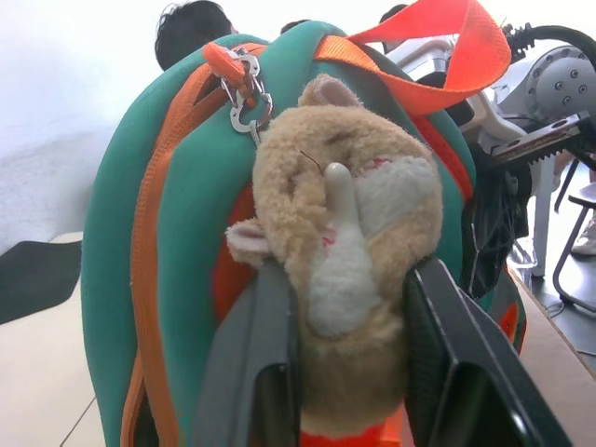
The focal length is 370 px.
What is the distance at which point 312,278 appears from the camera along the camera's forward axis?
0.075 metres

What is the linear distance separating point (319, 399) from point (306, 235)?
3.3 cm

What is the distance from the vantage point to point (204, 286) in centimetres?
9.7

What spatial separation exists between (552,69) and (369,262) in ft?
0.681

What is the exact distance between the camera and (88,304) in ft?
0.384

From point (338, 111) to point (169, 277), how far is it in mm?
61

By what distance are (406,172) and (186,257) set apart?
0.193 ft

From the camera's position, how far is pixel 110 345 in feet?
0.381

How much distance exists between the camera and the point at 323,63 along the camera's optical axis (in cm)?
12.9

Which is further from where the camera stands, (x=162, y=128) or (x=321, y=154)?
(x=162, y=128)

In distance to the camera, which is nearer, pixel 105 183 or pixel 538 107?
pixel 105 183

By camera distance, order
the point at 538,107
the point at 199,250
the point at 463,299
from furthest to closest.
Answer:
the point at 538,107
the point at 199,250
the point at 463,299

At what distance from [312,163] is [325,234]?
17 millimetres

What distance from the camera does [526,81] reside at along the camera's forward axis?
21.3 cm

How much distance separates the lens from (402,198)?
0.266 feet

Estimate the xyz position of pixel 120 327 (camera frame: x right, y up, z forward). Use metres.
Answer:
(-0.056, -0.032, 0.115)

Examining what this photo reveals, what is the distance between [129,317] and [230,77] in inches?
3.17

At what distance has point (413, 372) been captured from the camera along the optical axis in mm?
72

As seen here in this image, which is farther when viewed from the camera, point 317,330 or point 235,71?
point 235,71

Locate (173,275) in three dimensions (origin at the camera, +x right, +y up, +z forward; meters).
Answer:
(-0.033, -0.013, 0.097)

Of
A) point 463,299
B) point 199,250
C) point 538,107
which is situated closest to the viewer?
point 463,299

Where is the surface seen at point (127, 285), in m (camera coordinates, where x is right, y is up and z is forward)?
(-0.053, -0.019, 0.114)

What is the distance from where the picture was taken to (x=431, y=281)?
71 millimetres
